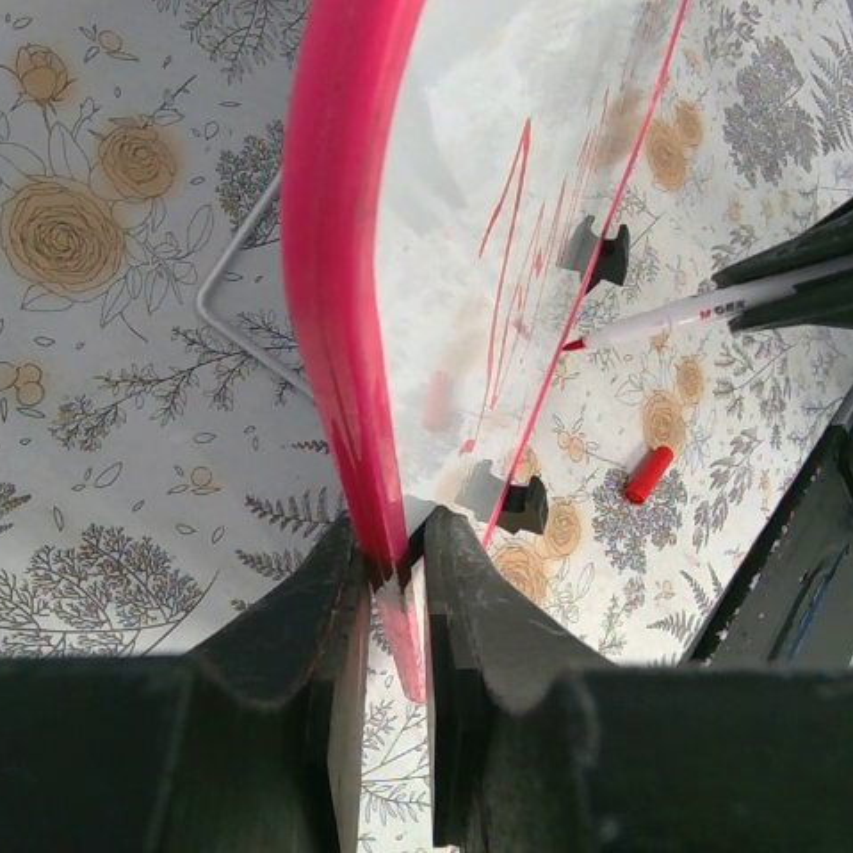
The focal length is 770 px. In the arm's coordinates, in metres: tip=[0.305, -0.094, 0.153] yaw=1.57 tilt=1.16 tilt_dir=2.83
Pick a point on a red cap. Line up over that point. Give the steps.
Red cap: pixel (650, 471)
Where the gripper would land: (169, 550)
Gap right in the picture ~ 0.260 m
Gap up in the picture ~ 0.049 m
Picture right, in the arm's axes = (cos(yaw), sin(yaw)) = (cos(1.57), sin(1.57)) = (0.001, 1.000)
Picture up, in the arm's axes = (-sin(yaw), cos(yaw)) = (-1.000, 0.001)
Move = gap right * picture right + gap up * picture up = 0.260 * (0.001, 1.000) + 0.049 * (-1.000, 0.001) = (-0.049, 0.260) m
Target = tip + move = (0.305, -0.094) + (-0.049, 0.260) = (0.256, 0.166) m
Distance to move = sqrt((-0.049)**2 + 0.260**2) = 0.265 m
Lined up already (within 0.02 m)? 0.265 >= 0.02, so no
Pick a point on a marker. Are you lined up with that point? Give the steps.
Marker: pixel (714, 305)
Where the gripper would land: (169, 550)
Gap right in the picture ~ 0.129 m
Gap up in the picture ~ 0.078 m
Picture right, in the arm's axes = (cos(yaw), sin(yaw)) = (cos(1.57), sin(1.57)) = (0.001, 1.000)
Picture up, in the arm's axes = (-sin(yaw), cos(yaw)) = (-1.000, 0.001)
Move = gap right * picture right + gap up * picture up = 0.129 * (0.001, 1.000) + 0.078 * (-1.000, 0.001) = (-0.078, 0.129) m
Target = tip + move = (0.305, -0.094) + (-0.078, 0.129) = (0.227, 0.035) m
Distance to move = sqrt((-0.078)**2 + 0.129**2) = 0.151 m
Lined up (within 0.02 m)? 0.151 >= 0.02, so no
